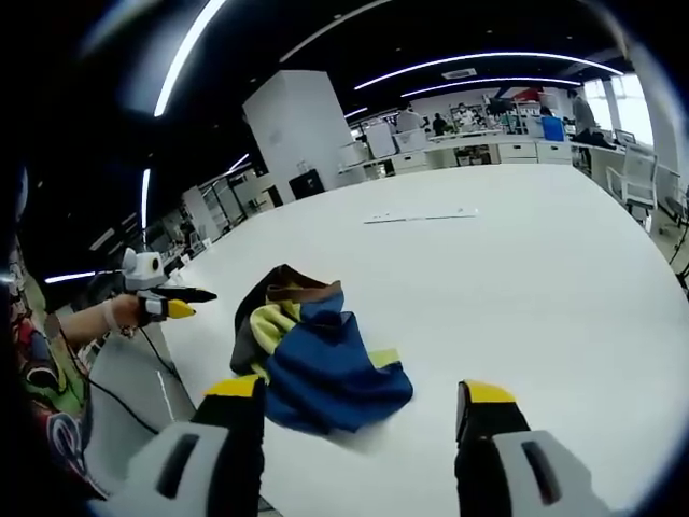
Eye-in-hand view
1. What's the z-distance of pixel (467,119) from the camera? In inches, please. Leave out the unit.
166.8
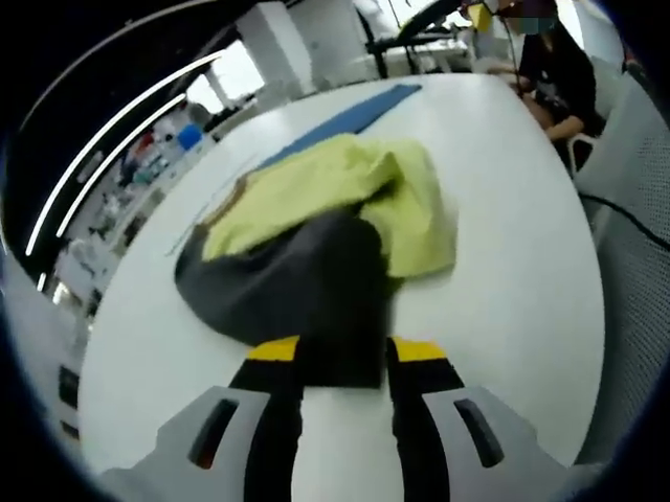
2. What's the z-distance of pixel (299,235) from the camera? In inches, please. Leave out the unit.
6.1
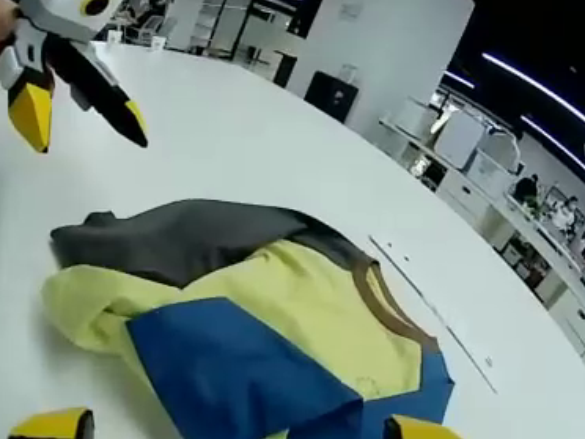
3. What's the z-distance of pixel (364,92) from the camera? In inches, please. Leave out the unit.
102.9
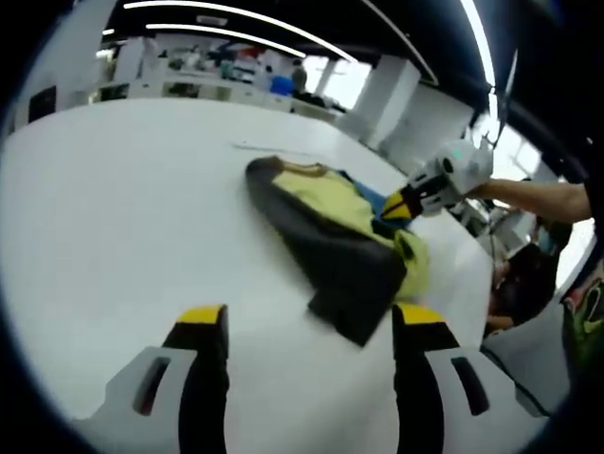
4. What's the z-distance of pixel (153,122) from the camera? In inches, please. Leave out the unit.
14.7
